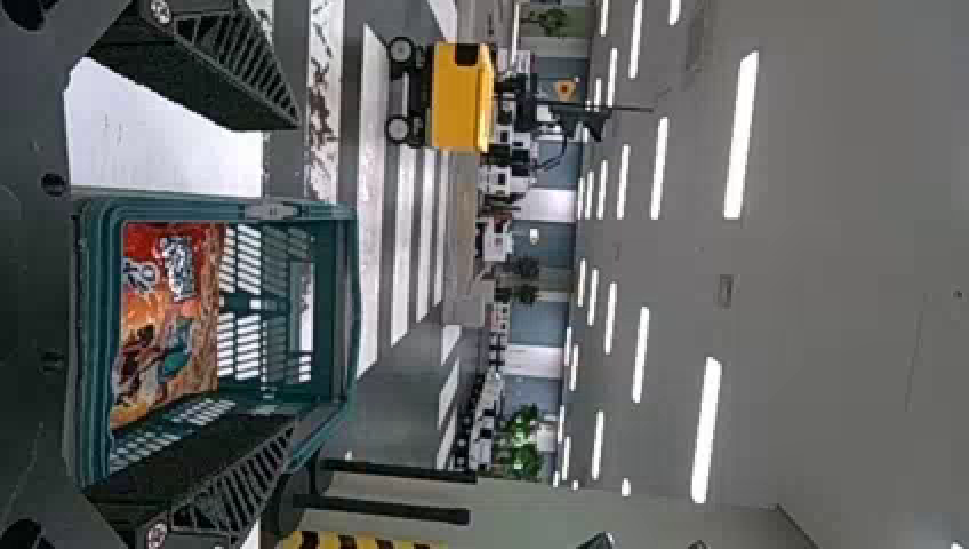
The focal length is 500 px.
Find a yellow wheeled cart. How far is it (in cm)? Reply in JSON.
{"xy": [449, 69], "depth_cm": 342.9}
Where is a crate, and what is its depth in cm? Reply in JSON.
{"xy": [286, 348], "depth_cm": 48.6}
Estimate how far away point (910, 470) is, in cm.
202.2
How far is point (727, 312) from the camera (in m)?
3.888
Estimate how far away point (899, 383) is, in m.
2.112
